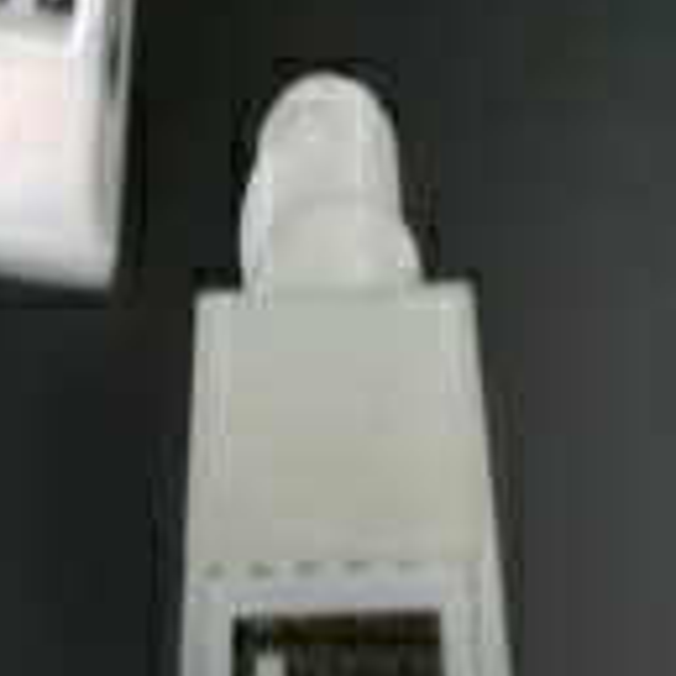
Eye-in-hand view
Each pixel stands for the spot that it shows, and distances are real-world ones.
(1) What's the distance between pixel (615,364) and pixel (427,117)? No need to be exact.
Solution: approximately 0.05 meters
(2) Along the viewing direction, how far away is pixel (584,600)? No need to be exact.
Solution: approximately 0.18 meters
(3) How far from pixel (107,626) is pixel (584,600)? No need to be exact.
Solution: approximately 0.10 meters
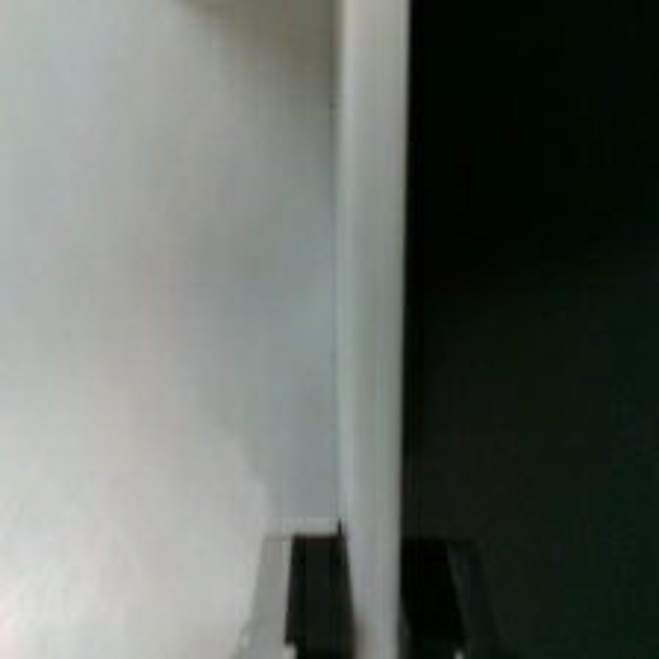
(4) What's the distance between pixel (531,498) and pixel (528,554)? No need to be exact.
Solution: approximately 0.01 meters
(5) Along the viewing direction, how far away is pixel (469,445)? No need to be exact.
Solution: approximately 0.12 meters
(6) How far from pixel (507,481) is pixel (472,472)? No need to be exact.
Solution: approximately 0.01 meters
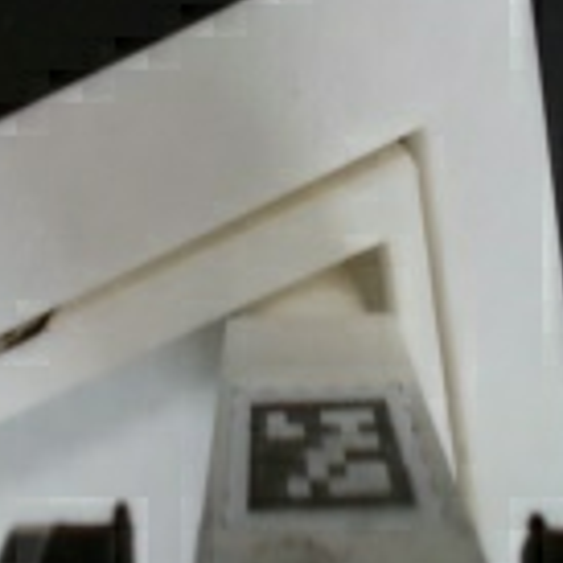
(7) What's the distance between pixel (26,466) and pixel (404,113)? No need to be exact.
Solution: approximately 0.10 meters
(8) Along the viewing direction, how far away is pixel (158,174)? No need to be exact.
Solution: approximately 0.11 meters
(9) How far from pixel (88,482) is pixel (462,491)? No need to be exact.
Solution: approximately 0.08 meters
